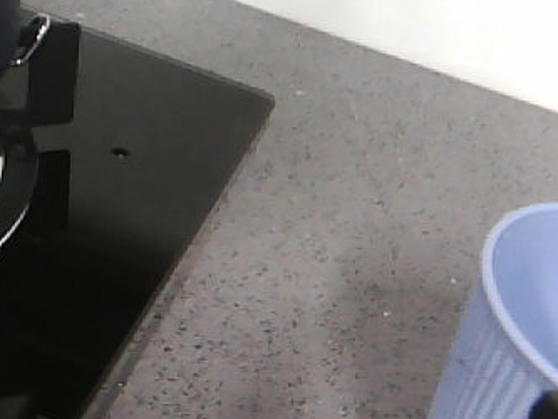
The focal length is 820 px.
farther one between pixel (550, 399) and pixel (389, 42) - pixel (389, 42)
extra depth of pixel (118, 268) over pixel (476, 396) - 10.6cm
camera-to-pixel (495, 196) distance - 42.7cm
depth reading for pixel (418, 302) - 35.3cm
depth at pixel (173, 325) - 31.2cm
